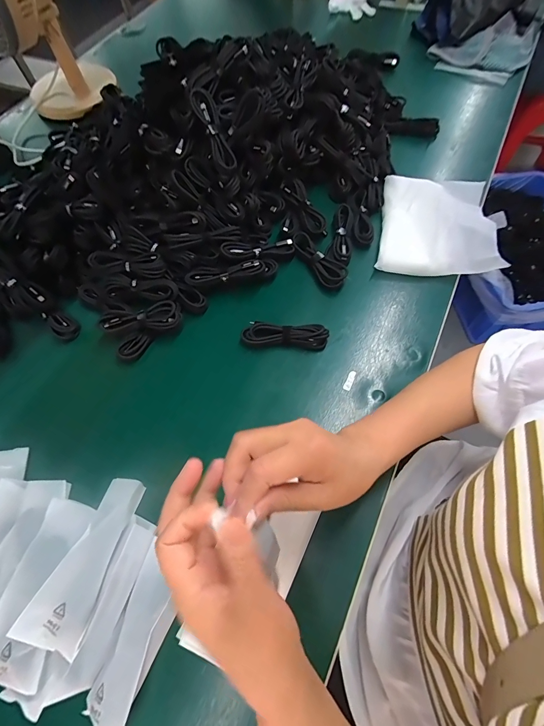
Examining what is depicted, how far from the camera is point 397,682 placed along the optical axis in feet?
1.10

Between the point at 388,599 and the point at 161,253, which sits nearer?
the point at 388,599

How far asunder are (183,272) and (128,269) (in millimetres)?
78

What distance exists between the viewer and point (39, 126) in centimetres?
74.0

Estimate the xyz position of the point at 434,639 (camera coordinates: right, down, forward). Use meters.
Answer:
(0.133, 0.227, 0.274)

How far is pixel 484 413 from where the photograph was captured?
1.069 ft

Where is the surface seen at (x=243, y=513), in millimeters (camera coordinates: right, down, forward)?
(-19, 101, 226)

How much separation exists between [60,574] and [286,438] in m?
0.28

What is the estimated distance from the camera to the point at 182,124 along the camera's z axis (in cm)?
47.4

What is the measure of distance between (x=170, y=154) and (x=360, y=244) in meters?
0.31

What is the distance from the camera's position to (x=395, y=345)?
0.45 m

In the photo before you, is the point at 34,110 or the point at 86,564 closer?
the point at 86,564

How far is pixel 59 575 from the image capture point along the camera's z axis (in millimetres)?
326

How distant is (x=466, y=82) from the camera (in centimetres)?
72.9

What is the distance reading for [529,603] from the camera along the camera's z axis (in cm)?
21.2

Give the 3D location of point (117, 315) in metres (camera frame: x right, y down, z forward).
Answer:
(-0.212, -0.065, 0.459)

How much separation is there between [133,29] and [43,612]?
128.0cm

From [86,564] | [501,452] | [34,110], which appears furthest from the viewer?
[34,110]

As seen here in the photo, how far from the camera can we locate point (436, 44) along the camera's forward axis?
0.78 metres

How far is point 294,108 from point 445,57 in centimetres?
53.4

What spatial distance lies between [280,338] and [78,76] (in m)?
0.80

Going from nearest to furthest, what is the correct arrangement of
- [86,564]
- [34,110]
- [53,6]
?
1. [86,564]
2. [53,6]
3. [34,110]

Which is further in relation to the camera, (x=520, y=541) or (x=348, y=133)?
(x=348, y=133)
